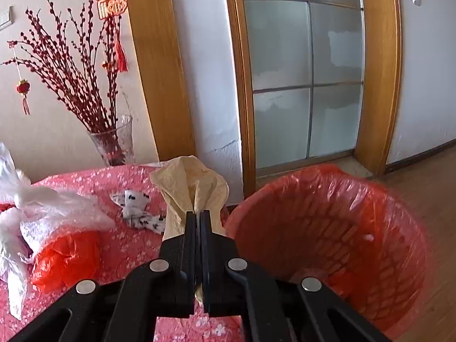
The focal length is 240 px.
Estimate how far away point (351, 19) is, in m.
1.035
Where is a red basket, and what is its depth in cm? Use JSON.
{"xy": [333, 236], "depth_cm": 36.1}
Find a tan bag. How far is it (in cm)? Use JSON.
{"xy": [195, 190], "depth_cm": 14.3}
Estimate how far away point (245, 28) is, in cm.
77.9
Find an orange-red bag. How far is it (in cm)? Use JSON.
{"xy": [68, 263], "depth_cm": 21.1}
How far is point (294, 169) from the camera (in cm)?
149.0
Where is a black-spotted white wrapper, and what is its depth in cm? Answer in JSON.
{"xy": [137, 213], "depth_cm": 32.0}
